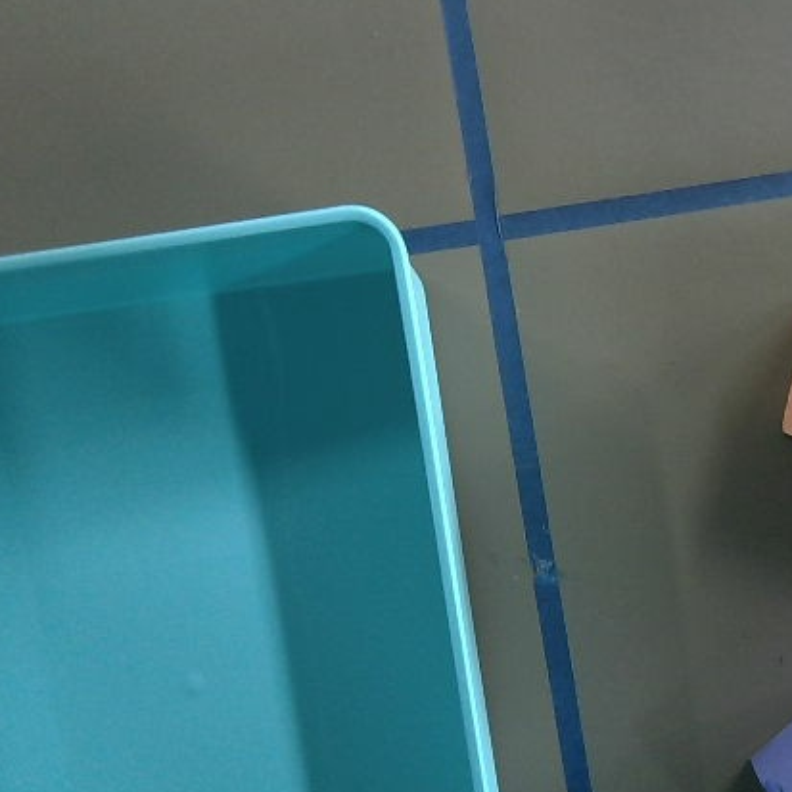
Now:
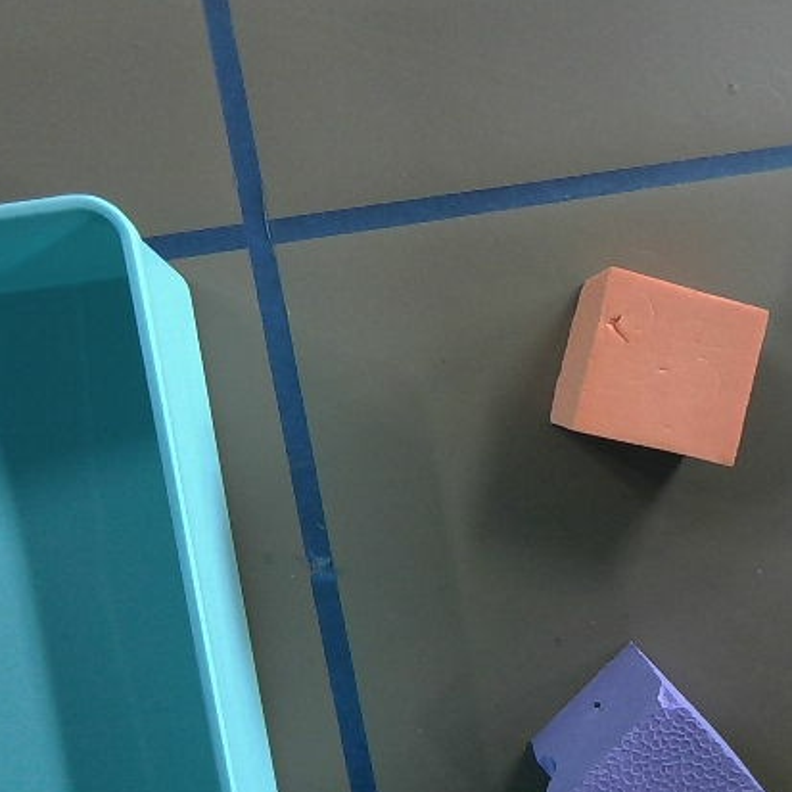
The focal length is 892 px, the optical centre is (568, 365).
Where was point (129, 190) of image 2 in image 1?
[368, 187]
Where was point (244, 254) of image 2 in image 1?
[475, 250]
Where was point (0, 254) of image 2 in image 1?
[260, 257]
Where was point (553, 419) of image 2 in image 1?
[787, 429]
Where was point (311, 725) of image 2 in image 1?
[530, 726]
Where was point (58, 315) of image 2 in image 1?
[298, 310]
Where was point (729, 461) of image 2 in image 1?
out of view
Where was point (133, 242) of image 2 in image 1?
[401, 251]
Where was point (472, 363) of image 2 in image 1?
[702, 367]
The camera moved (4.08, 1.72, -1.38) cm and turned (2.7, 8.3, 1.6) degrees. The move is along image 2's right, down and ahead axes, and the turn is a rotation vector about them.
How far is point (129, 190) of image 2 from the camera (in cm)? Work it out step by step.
Match in image 1: (368, 187)
Lens distortion: small
With the camera's turn undone = (368, 187) rotated by (-2.7, -8.3, -1.6) degrees = (224, 231)
Shift in x = 224 - 129 = 95 px
Pixels from centre = 224 - 568 = -344 px
Depth = (focal length * move right - pixels from centre * move ahead) / shift = (892 * 4.08 - (-344) * (-1.38)) / 95 = (3639.36 - 474.72) / 95 = 3164.64 / 95 = 33.3 cm
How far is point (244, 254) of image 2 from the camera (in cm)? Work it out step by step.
Match in image 1: (475, 250)
Lens distortion: small
With the camera's turn undone = (475, 250) rotated by (-2.7, -8.3, -1.6) degrees = (340, 295)
Shift in x = 340 - 244 = 96 px
Pixels from centre = 340 - 568 = -228 px
Depth = (focal length * move right - pixels from centre * move ahead) / shift = (892 * 4.08 - (-228) * (-1.38)) / 96 = (3639.36 - 314.64) / 96 = 3324.72 / 96 = 34.6 cm
